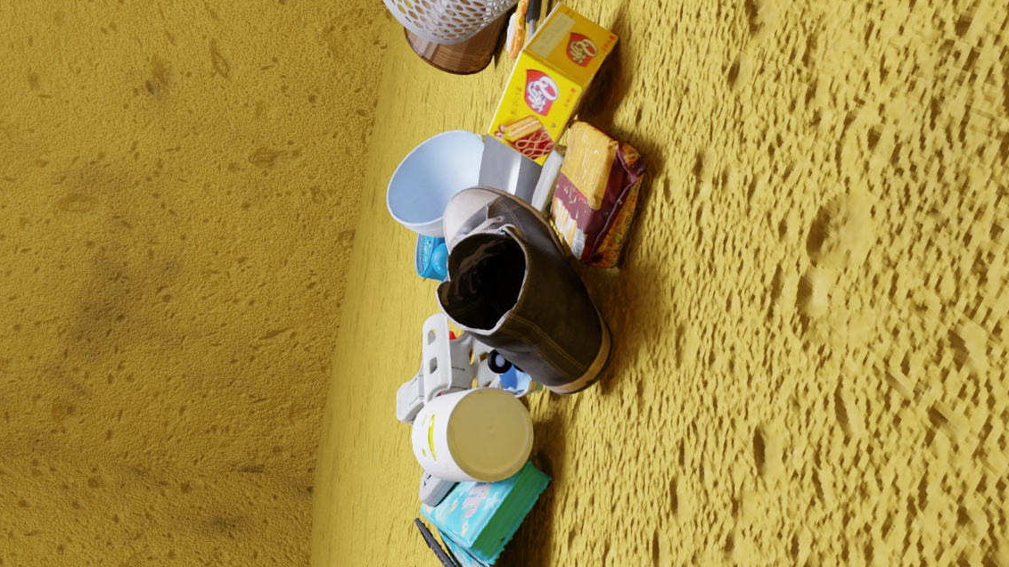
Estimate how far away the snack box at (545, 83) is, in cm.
71.4
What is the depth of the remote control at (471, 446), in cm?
84.6
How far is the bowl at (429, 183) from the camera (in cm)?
105.7
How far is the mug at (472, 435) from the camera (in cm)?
73.5
